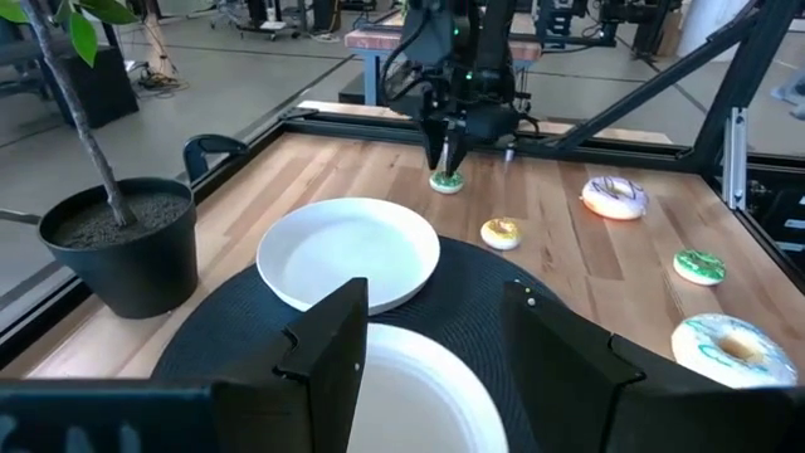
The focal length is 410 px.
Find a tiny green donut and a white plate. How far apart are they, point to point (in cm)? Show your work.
Tiny green donut: pixel (699, 268), depth ≈ 44.3 cm
White plate: pixel (347, 238), depth ≈ 48.7 cm
Gap across the image ≈ 39.4 cm
Depth gap = 48.7 - 44.3 = 4.4 cm
Distance = sqrt(gap across the image^2 + depth gap^2) = sqrt(39.4^2 + 4.4^2) = 39.6 cm
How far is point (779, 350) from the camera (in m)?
0.337
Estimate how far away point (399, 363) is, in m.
0.333
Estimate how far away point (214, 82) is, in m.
3.821
